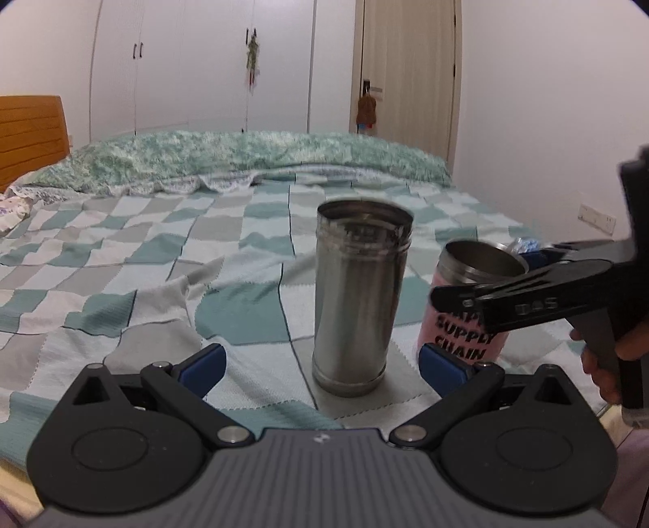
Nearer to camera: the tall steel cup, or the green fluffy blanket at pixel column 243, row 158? tall steel cup
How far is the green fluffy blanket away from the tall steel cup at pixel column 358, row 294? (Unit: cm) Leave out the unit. 89
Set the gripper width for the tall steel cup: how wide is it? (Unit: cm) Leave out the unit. 6
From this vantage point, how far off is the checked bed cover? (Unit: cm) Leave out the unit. 43
